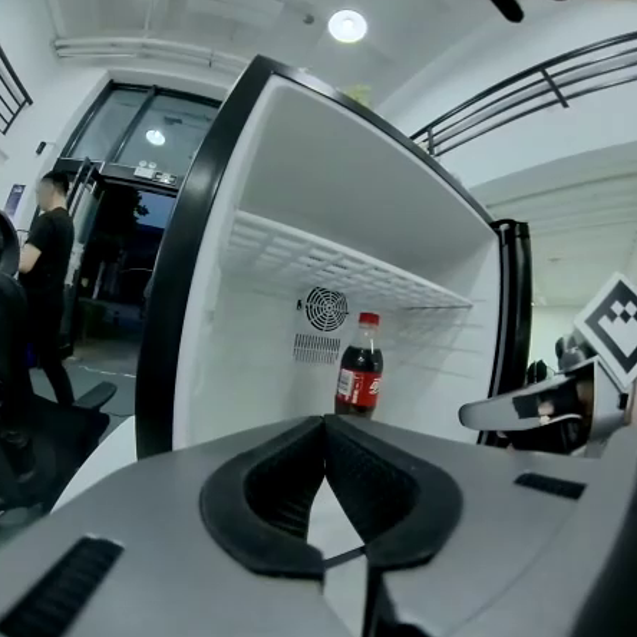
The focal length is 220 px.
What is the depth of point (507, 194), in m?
1.461
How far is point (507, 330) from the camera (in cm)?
27.1
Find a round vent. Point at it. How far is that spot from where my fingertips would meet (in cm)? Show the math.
Where the fingertips would meet: at (337, 413), depth: about 11.0 cm
Round vent: at (323, 309), depth: about 36.9 cm
Forward = object depth - fingertip depth = 36.9 - 11.0 = 25.9 cm
Right of the fingertips: about -0.6 cm
Down from the fingertips: about -6.1 cm
Distance = sqrt(forward^2 + right^2 + down^2) = sqrt(25.9^2 + (-0.6)^2 + (-6.1)^2) = 26.6 cm
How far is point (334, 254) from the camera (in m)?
0.204
